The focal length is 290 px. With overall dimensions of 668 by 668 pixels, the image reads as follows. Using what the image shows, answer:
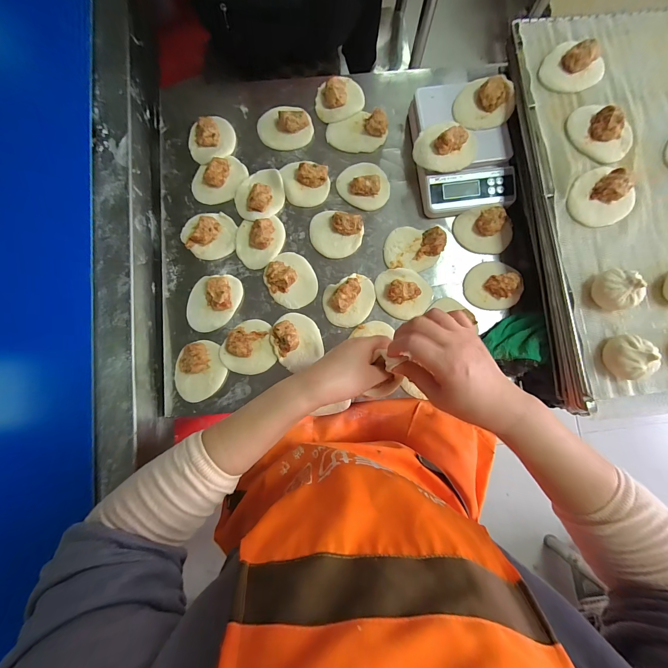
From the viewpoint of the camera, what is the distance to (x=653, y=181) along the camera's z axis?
0.435 metres

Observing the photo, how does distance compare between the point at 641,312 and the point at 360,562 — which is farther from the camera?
the point at 641,312

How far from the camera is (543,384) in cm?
45.2

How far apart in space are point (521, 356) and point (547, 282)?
0.120 metres

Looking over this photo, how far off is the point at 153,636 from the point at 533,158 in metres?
0.691

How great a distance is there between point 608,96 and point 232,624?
2.575ft

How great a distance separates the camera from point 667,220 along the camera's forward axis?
429 millimetres

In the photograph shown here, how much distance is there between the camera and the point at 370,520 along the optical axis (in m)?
0.260

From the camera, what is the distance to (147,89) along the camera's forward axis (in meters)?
0.534

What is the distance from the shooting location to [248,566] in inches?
8.94

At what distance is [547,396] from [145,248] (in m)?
0.700

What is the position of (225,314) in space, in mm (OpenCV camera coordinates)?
(-184, -33, 485)

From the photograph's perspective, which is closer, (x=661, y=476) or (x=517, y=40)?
(x=517, y=40)

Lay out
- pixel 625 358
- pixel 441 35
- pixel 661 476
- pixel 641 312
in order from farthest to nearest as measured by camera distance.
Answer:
pixel 441 35
pixel 661 476
pixel 641 312
pixel 625 358

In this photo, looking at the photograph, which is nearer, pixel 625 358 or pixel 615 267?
pixel 625 358

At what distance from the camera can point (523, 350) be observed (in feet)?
1.483

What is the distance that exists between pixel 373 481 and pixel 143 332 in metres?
0.412

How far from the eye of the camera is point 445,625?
0.180 meters

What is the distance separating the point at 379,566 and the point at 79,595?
0.219 meters

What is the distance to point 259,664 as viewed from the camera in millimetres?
164

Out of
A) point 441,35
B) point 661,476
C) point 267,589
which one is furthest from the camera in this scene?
point 441,35

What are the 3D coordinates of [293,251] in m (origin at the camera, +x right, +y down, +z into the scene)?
(-0.071, -0.145, 0.506)

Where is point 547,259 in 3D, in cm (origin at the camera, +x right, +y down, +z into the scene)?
(32.9, -11.4, 44.4)
